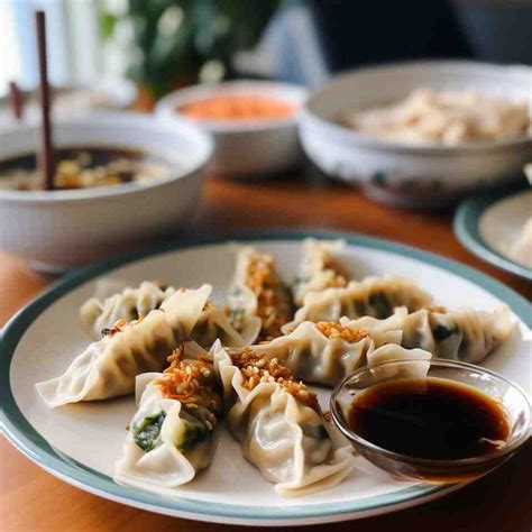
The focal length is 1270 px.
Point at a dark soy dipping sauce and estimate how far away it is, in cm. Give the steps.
Position in the image: (429, 419)
Edges: (349, 410), (508, 427)
Apparent span = sqrt((508 - 349)^2 + (427 - 410)^2) = 160 px
Actual span: about 7.0 cm
Depth = focal length * actual span / apparent span = 1270 * 7.0 / 160 = 55.6 cm
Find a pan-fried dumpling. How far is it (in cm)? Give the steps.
Position in the image: (126, 352)
Edges: (47, 404), (209, 292)
Apparent span = sqrt((209 - 47)^2 + (404 - 292)^2) = 197 px
Actual span: about 9.5 cm
Depth = focal length * actual span / apparent span = 1270 * 9.5 / 197 = 61.2 cm
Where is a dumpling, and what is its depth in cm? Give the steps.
Position in the image: (335, 350)
Edges: (254, 350), (427, 352)
Apparent span = sqrt((427 - 254)^2 + (352 - 350)^2) = 173 px
Actual span: about 8.3 cm
Depth = focal length * actual span / apparent span = 1270 * 8.3 / 173 = 60.9 cm
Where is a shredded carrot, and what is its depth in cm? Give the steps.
Position in the image: (237, 108)
Edges: (179, 108), (294, 108)
Apparent span = 294 - 179 = 115 px
Actual span: about 8.6 cm
Depth = focal length * actual span / apparent span = 1270 * 8.6 / 115 = 95.0 cm
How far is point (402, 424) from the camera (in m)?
0.551
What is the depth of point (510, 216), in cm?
76.8
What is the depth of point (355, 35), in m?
1.064
